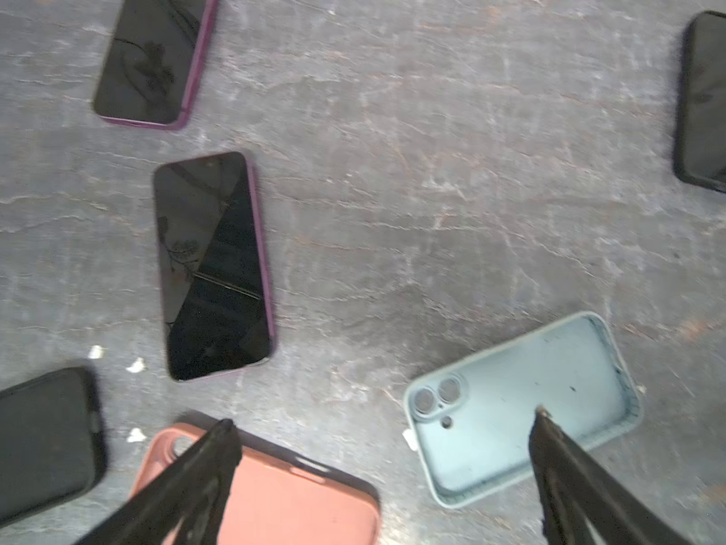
Prompt: Between the claim that the black-cased phone near <725, 152> is further left than the purple phone near <150, 76> and the claim that the purple phone near <150, 76> is further left than the black-cased phone near <725, 152>, which is mistaken, the second claim or the first claim?
Response: the first claim

Prompt: If the arm slides the purple phone near <150, 76> to the left in the image, does that move it toward or away from the black-cased phone near <725, 152>?
Response: away from

